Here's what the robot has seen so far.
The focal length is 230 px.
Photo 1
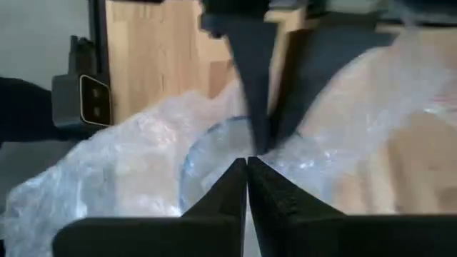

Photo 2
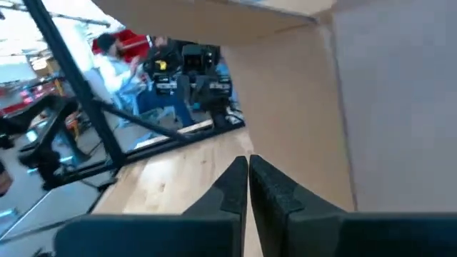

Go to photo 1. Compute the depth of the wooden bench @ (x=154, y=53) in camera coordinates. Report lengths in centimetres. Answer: It's roughly 24.0cm from the lens.
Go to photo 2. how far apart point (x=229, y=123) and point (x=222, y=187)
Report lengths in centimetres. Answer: 70.5cm or so.
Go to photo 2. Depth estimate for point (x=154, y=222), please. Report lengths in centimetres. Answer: Looks like 3.3cm.
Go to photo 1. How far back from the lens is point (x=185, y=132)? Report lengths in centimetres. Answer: Roughly 22.5cm from the viewpoint.
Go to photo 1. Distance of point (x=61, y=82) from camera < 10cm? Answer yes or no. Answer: no
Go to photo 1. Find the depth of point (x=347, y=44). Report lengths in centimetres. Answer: Approximately 8.2cm.
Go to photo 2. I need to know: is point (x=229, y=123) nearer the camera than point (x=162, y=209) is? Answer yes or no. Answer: no
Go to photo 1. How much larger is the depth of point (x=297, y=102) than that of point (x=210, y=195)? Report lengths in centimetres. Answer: Point (x=297, y=102) is 3.0cm farther back.
